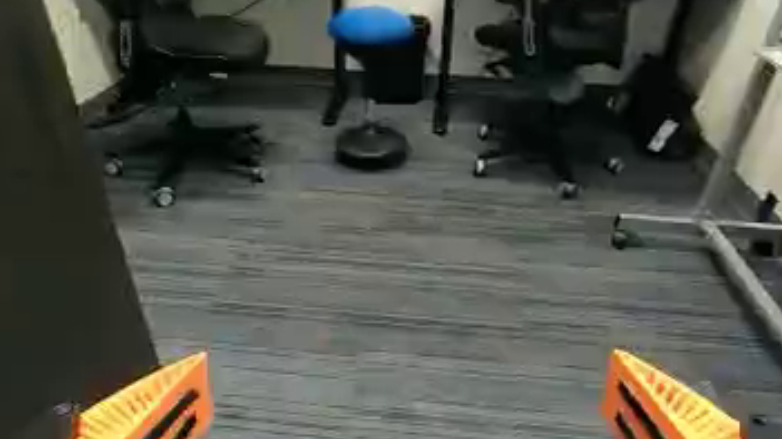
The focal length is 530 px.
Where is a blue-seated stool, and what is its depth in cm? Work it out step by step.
Position in the image: (397, 34)
Edges: (379, 7), (379, 168)
Apparent size = 168 - 7 = 161 px
Actual size: about 61.5 cm
Distance from the camera = focal length * actual size / apparent size = 530 * 61.5 / 161 = 202.5 cm
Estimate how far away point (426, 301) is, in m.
1.57
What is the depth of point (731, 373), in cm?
136.4
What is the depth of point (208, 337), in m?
1.43
